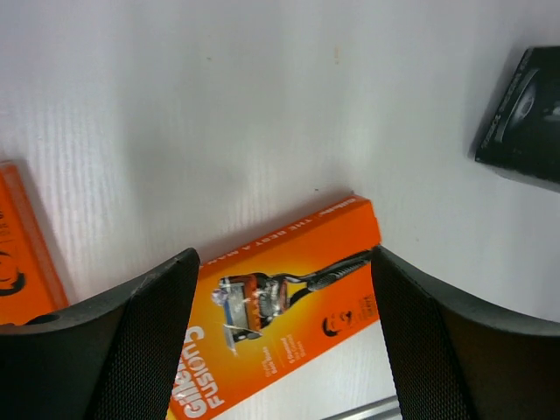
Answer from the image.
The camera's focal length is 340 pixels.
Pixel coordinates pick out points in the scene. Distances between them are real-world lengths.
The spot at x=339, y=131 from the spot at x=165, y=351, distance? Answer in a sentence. The estimated distance from the spot at x=165, y=351 to the spot at x=339, y=131 is 0.184 meters.
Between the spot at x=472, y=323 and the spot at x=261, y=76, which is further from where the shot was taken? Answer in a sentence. Between the spot at x=261, y=76 and the spot at x=472, y=323, the object deeper in the scene is the spot at x=261, y=76.
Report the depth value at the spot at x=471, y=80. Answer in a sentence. The spot at x=471, y=80 appears at a camera distance of 0.276 meters.
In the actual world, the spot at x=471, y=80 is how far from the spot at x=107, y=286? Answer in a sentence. The spot at x=107, y=286 lies at a distance from the spot at x=471, y=80 of about 0.309 meters.
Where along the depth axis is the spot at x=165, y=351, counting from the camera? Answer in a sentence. The spot at x=165, y=351 sits 0.109 meters from the camera.
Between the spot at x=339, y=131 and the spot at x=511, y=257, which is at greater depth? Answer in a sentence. Given the spot at x=339, y=131 and the spot at x=511, y=257, the farther one from the lens is the spot at x=511, y=257.
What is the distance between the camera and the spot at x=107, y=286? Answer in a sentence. Measured from the camera, the spot at x=107, y=286 is 0.209 meters away.
